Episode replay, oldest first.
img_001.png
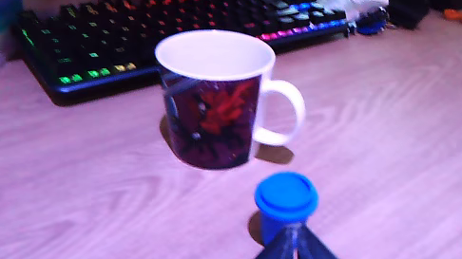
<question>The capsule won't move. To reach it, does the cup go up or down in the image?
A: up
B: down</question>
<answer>B</answer>
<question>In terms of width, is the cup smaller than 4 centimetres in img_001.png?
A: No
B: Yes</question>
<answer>A</answer>
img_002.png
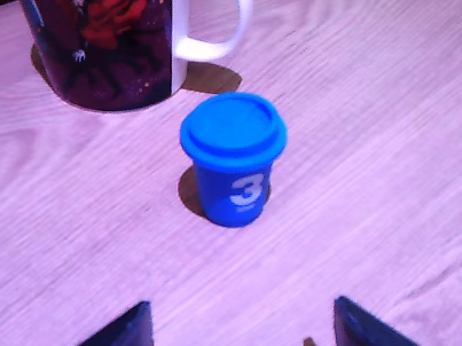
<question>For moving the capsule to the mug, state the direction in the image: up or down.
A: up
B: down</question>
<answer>A</answer>
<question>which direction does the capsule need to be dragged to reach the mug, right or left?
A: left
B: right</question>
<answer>A</answer>
